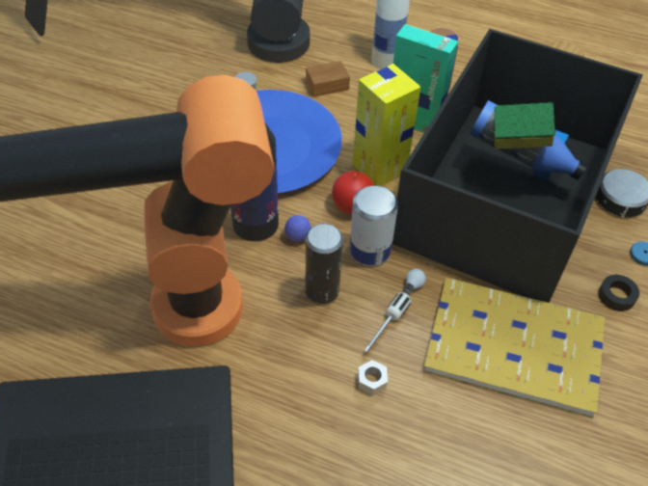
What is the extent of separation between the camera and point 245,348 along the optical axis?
1.10 metres

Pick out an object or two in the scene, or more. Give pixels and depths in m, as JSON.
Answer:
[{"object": "box", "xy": [385, 123], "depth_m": 1.192}, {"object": "nut", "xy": [372, 369], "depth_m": 1.076}, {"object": "can", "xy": [372, 225], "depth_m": 1.121}, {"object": "sponge", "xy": [524, 125], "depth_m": 1.181}]

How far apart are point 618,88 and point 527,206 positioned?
0.802 feet

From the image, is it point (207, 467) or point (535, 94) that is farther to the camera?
point (535, 94)

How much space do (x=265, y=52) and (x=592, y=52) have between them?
0.66 meters

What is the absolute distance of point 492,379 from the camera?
1068mm

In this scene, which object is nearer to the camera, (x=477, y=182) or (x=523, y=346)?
(x=523, y=346)

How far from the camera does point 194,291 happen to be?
39.98 inches

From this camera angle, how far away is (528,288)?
1.16 meters

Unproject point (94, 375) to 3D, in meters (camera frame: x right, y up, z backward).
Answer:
(-0.322, -0.186, -1.058)

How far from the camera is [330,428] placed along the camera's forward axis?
1031mm

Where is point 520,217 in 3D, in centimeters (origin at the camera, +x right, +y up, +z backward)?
(27.0, 3.5, -105.8)

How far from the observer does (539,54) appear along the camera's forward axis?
4.262 feet

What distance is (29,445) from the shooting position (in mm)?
991

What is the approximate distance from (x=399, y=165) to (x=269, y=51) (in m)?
0.39

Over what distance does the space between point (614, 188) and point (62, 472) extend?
37.46 inches

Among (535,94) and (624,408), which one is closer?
(624,408)

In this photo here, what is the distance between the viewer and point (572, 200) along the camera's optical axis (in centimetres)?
129.8
